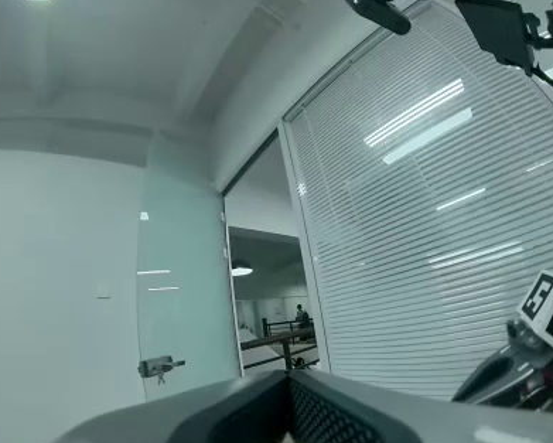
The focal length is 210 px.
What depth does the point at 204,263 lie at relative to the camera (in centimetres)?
138.3

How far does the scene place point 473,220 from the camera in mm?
539

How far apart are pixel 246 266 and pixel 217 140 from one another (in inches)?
84.02

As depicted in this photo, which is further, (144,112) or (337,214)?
(144,112)

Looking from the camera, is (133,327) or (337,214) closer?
(337,214)

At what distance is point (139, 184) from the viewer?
1.586 meters

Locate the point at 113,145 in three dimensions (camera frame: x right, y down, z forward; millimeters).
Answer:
(-1480, -756, 1689)

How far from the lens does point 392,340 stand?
64.4cm

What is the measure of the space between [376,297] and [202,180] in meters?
1.513

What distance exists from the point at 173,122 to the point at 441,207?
2.483 m

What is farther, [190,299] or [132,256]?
[132,256]

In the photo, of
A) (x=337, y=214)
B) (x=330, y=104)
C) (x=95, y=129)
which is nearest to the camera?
(x=337, y=214)

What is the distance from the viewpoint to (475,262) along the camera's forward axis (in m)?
0.509

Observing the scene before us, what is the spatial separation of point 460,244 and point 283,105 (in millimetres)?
1242

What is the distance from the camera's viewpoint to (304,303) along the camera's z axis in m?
3.464

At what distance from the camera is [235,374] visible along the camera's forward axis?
126.6 centimetres

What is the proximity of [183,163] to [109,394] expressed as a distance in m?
1.627

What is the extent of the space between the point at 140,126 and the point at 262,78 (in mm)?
1269

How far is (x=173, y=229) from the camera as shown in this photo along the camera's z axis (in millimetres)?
1181

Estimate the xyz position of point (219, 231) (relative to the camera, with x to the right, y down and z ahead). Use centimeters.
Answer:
(-46.6, 7.5, 172.8)

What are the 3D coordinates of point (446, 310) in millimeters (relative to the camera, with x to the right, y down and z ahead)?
(556, 269, 544)

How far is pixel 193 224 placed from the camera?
1.401 m

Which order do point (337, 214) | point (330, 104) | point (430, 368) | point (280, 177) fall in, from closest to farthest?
point (430, 368) < point (337, 214) < point (330, 104) < point (280, 177)
